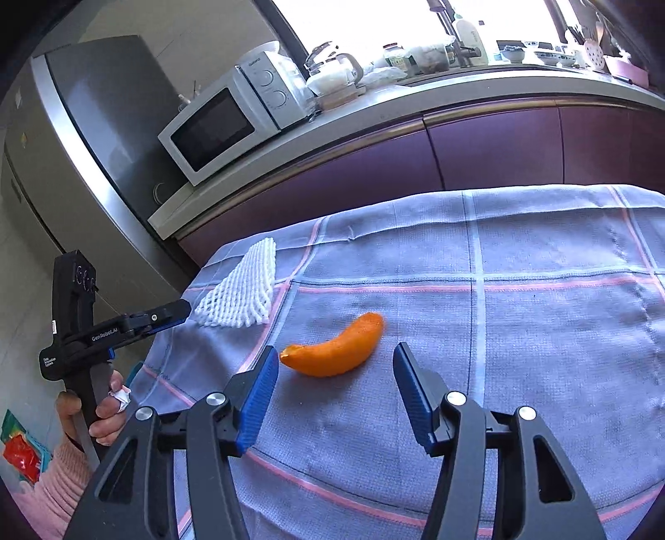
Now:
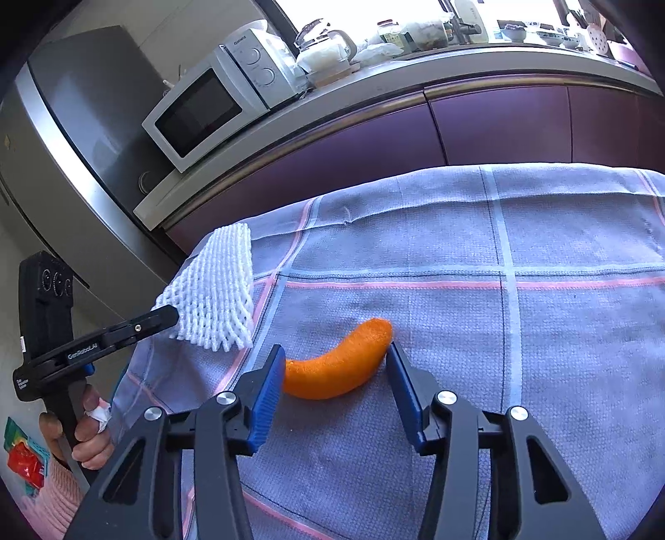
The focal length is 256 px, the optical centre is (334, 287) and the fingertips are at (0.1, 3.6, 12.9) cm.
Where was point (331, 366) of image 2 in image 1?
[335, 350]
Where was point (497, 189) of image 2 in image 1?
[475, 211]
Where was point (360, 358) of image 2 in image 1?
[359, 342]
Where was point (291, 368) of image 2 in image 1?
[303, 352]
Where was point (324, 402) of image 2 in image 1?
[329, 378]
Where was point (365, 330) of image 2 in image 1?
[362, 321]
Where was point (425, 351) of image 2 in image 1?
[409, 338]
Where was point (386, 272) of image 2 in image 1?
[380, 279]
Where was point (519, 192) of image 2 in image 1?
[493, 212]
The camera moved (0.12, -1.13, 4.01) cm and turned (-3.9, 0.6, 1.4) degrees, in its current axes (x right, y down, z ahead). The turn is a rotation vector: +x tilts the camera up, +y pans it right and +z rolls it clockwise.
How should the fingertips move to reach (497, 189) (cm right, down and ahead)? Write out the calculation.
Match in image 1: (475, 211)
Lens distortion: too large to triangulate
Depth by eye ≈ 14.8 cm
Right of the camera ≈ 11.9 cm
Down from the camera ≈ -7.2 cm
From the fingertips = (right, down, depth) - fingertips = (11.9, -7.2, 14.8) - (0.1, 3.6, 12.9) = (11.8, -10.8, 1.9) cm
Between the fingers? no
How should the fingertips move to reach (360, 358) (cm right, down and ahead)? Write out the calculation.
Match in image 1: (359, 342)
Lens distortion: small
Corrected for the turn = (359, 342) rotated by (3.9, -0.6, -1.4) degrees = (357, 323)
Disparity in y = 323 - 358 = -35 px
Pixels from centre = 323 - 287 = 36 px
Depth = (focal length × move down - pixels from centre × move ahead) / disparity = (256 × (-1.13) - 36 × 4.01) / (-35) = (-289.28 - 144.36) / (-35) = -433.64 / (-35) = 12.4 cm
Right of the camera = (x - centre x) × depth / focal length = (360 - 334) × 12.4 / 256 = 1.3 cm
Down from the camera = (y - centre y) × depth / focal length = (358 - 287) × 12.4 / 256 = 3.4 cm
From the fingertips = (right, down, depth) - fingertips = (1.3, 3.4, 12.4) - (0.1, 3.6, 12.9) = (1.2, -0.2, -0.5) cm
Between the fingers? yes
